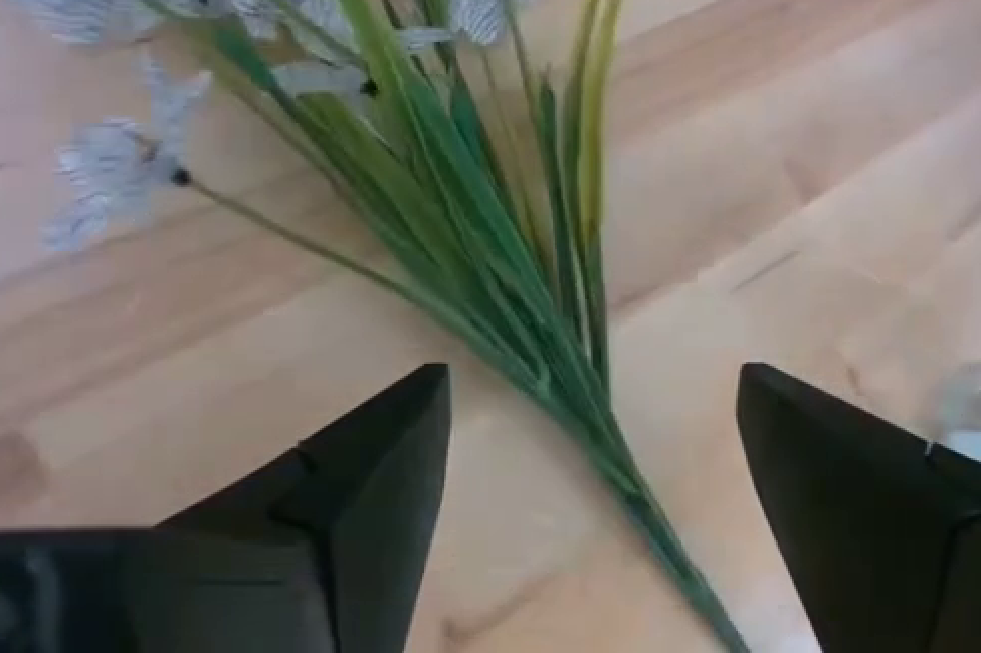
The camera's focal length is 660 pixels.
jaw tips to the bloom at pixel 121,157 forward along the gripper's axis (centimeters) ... 3.7
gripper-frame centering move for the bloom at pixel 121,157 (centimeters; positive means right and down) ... (-9.7, -3.4)
